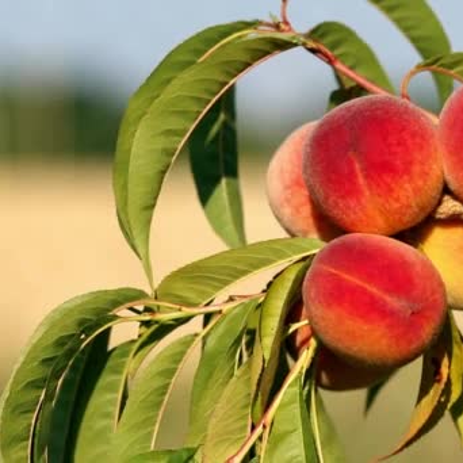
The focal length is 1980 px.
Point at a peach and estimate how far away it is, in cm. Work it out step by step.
Location: (374, 301)
Endpoints: (310, 266), (436, 335)
Span in the image = sqrt((436 - 310)^2 + (335 - 266)^2) = 144 px
Physical span: about 7.1 cm
Depth = focal length * physical span / span in the image = 1980 * 7.1 / 144 = 97.6 cm
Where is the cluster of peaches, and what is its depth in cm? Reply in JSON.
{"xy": [410, 214], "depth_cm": 99.2}
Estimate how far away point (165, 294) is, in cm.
105.2
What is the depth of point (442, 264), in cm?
100.7
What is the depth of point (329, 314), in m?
0.977
